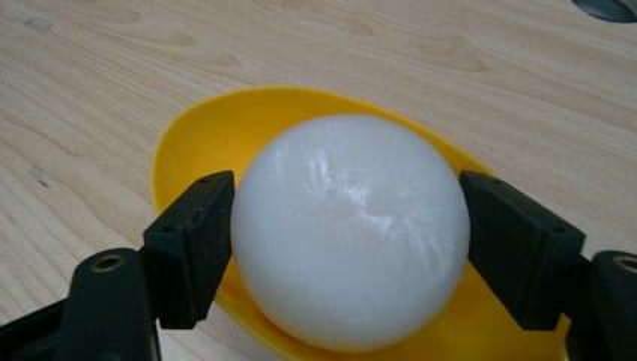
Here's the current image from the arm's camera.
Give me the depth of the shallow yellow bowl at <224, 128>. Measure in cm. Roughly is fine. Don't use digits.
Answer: twelve centimetres
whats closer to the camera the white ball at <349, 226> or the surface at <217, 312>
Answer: the white ball at <349, 226>
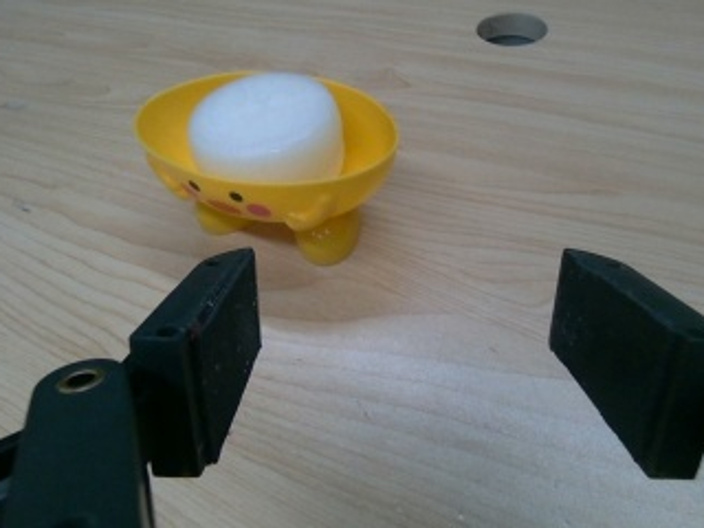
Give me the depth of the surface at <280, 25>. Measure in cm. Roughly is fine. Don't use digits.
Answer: thirty-nine centimetres
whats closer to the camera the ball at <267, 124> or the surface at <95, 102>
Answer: the ball at <267, 124>
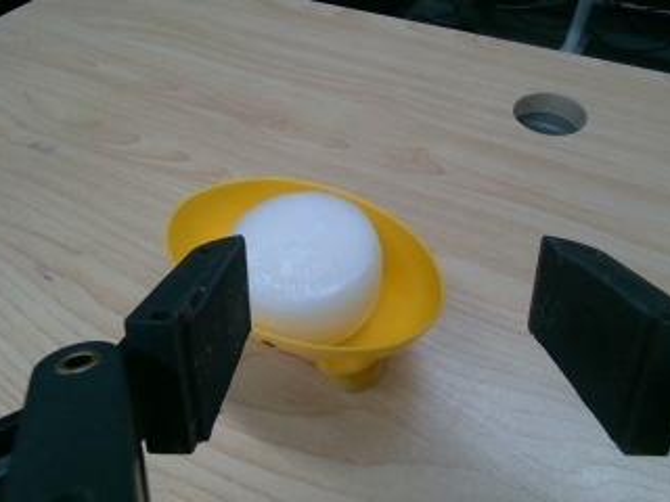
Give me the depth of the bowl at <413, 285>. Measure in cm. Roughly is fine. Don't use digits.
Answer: nineteen centimetres
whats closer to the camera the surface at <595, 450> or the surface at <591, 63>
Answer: the surface at <595, 450>
